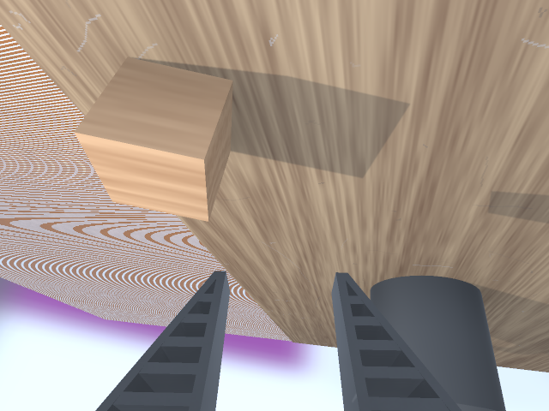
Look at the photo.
* **finger-to-mug at [445, 335] gap:** 149mm.
* **measured depth of the cube at [160, 138]:** 92mm.
* **lateral correction for the cube at [160, 138]:** Left.
* **pixel [514, 303] axial distance ahead of gripper:** 65mm.
* **pixel [255, 61] horizontal offset from tool tip:** Left: 9mm.
